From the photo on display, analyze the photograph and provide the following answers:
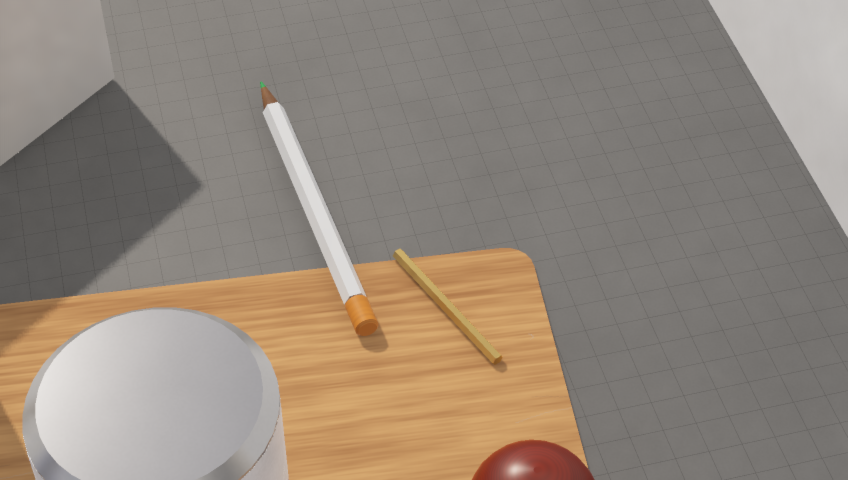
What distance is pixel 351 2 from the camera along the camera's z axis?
2.304 ft

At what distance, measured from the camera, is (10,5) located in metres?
0.593

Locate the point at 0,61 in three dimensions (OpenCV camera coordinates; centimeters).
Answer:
(-16.2, -6.8, 60.3)

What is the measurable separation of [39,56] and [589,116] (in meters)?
0.223

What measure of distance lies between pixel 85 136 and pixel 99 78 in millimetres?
29

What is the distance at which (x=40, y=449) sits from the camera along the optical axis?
0.395 meters

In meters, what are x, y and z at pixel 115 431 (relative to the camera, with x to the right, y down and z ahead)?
(-0.078, 0.048, 0.397)

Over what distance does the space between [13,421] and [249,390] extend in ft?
0.570

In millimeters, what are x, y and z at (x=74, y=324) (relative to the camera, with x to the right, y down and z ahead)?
(-128, 31, 577)

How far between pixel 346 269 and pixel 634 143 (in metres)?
0.138

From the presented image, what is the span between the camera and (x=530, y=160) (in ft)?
2.089

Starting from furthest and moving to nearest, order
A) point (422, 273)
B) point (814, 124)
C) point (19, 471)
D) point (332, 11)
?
point (814, 124) > point (332, 11) > point (422, 273) > point (19, 471)

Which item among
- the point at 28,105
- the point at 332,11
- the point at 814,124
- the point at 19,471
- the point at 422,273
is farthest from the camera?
the point at 814,124

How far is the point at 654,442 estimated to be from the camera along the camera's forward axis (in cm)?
54.5

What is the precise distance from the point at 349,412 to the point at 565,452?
9.0 cm

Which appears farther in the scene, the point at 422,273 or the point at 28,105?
the point at 28,105

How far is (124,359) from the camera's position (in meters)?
0.413

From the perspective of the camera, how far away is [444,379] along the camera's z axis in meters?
0.561

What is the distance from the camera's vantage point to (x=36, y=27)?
2.004ft

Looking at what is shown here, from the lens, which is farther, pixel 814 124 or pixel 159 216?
pixel 814 124

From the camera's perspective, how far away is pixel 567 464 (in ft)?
1.605

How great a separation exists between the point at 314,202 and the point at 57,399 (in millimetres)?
217
